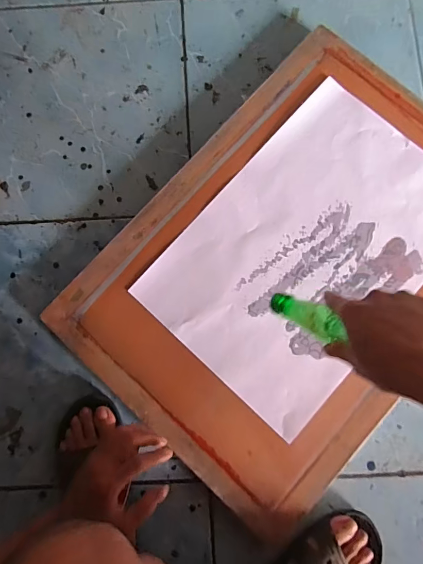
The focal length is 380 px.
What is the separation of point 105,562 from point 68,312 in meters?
0.43

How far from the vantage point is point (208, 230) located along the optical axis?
0.60 meters

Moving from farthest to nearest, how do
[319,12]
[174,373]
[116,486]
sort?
[319,12] → [174,373] → [116,486]

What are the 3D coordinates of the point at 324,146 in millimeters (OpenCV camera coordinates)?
(178, -219, 618)

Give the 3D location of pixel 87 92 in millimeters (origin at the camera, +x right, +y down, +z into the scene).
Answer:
(-215, -330, 622)

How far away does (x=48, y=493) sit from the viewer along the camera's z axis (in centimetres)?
56.7

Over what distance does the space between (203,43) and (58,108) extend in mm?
278

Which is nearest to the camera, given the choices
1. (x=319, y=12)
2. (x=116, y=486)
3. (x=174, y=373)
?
(x=116, y=486)

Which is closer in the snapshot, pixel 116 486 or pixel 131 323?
pixel 116 486

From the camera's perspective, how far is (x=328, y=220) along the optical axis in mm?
609

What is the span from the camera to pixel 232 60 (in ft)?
2.12

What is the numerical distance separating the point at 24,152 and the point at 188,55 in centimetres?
33.0

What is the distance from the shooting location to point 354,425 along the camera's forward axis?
23.21 inches

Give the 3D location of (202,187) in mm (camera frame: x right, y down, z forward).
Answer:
(-17, -151, 595)

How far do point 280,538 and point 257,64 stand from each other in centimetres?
73.3

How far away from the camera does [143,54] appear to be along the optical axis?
0.64 meters

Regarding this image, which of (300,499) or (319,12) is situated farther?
(319,12)

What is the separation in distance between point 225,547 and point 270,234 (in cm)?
45.6

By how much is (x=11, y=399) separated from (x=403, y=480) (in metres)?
0.59

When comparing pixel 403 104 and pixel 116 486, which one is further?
pixel 403 104

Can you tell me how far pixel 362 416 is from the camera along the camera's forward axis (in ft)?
1.94

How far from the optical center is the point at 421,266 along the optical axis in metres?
0.62

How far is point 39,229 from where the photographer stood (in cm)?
59.7
